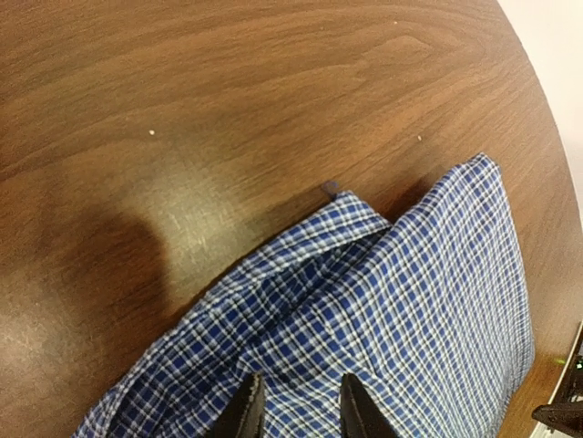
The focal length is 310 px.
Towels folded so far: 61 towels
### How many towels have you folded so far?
61 towels

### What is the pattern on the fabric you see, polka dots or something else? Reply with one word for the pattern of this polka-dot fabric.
Checkered

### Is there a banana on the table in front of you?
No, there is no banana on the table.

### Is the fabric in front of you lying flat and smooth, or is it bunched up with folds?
It is bunched up with folds.

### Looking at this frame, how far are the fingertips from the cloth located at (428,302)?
6.7 cm

